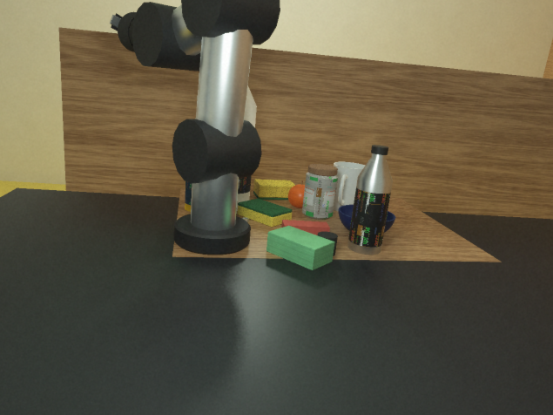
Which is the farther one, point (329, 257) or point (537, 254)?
point (537, 254)

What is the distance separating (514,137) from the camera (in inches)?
58.83

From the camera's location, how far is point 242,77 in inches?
27.48

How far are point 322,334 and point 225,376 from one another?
0.14m

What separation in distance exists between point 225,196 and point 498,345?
45.9 centimetres

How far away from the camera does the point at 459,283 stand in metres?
0.73

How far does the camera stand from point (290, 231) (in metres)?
0.79

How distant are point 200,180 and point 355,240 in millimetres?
308

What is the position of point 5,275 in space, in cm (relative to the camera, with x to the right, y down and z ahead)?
(-37.7, 9.5, 61.3)

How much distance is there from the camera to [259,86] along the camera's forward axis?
135.3 cm

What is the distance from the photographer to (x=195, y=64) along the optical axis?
0.80 metres

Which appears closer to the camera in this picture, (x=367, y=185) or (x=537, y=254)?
(x=367, y=185)

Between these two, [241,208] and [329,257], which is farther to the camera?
[241,208]

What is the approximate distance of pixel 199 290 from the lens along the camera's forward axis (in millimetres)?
624

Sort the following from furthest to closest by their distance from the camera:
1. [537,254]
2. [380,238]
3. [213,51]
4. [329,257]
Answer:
[537,254]
[380,238]
[329,257]
[213,51]

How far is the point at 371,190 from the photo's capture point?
784 millimetres

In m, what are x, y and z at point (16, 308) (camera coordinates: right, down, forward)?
(-0.317, 0.123, 0.538)

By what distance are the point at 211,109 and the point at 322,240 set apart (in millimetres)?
286

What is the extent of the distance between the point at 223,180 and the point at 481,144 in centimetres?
109.3

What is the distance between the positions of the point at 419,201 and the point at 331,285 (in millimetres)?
949

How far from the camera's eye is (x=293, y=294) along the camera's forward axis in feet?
2.10

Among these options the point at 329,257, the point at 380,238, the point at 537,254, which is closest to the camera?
the point at 329,257

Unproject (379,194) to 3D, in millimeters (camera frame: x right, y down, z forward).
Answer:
(183, -22, 784)
